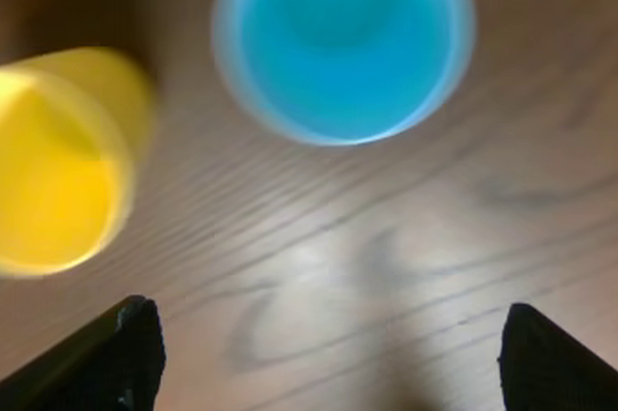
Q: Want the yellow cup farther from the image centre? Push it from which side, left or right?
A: Right.
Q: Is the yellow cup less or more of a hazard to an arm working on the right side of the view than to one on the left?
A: Less.
